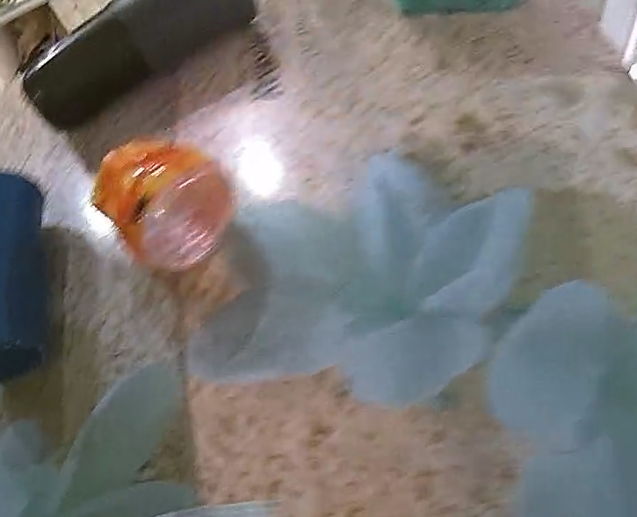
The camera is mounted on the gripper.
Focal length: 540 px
The range from the camera to the spot at (236,409) is twenty-five centimetres.
The direct distance between the spot at (480,70) and the spot at (393,235) works out to fifteen centimetres.
The distance of the spot at (394,304) from the spot at (299,276) is about five centimetres.
